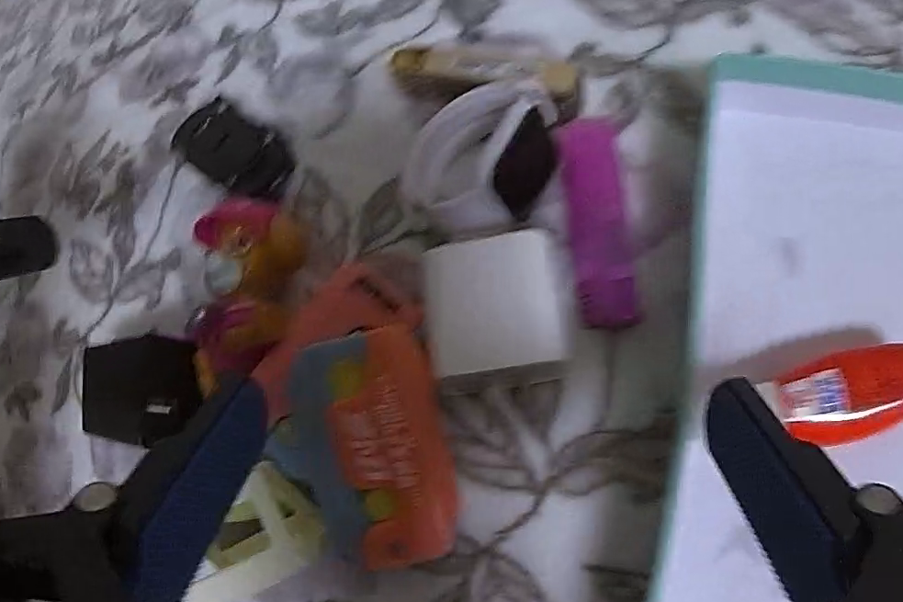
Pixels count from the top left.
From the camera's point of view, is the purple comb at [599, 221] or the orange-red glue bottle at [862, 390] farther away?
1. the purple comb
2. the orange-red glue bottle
1
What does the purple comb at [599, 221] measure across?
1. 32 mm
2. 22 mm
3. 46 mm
2
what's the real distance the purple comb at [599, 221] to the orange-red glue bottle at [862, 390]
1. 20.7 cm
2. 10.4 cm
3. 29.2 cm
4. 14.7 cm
2
